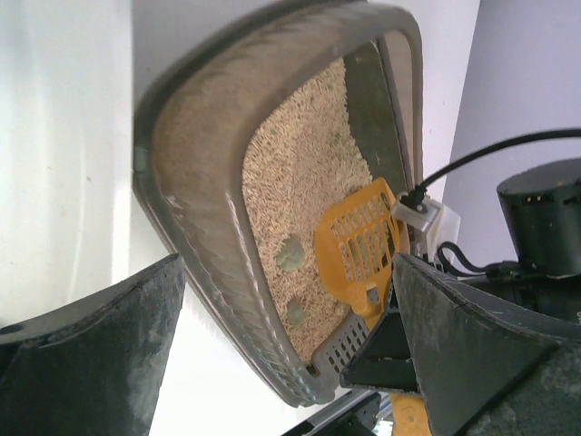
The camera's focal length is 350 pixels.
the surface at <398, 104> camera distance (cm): 33.5
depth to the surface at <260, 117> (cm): 18.2
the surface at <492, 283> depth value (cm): 23.9
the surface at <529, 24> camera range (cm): 60.4
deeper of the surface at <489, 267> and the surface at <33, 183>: surface at <489, 267>
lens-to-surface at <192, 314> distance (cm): 31.1
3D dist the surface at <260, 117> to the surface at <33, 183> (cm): 14.2
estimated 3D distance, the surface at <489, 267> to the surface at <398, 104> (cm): 17.2
